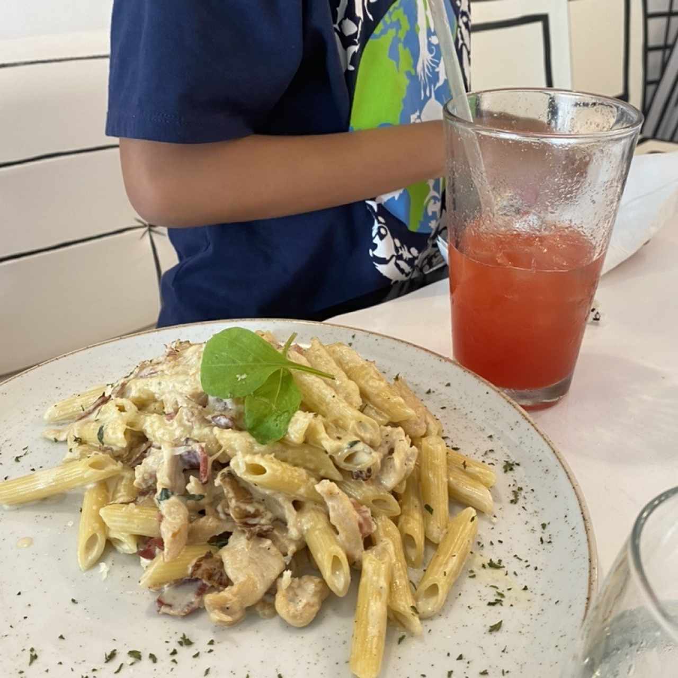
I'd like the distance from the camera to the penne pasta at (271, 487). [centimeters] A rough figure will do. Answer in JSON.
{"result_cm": 42}
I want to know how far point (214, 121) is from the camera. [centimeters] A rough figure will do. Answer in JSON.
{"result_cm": 57}
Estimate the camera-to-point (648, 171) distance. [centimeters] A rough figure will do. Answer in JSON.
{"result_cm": 66}
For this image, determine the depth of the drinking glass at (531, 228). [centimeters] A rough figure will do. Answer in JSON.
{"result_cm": 51}
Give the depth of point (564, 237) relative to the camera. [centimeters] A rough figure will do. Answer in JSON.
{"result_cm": 50}
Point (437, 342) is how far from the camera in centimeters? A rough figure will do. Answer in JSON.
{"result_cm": 58}
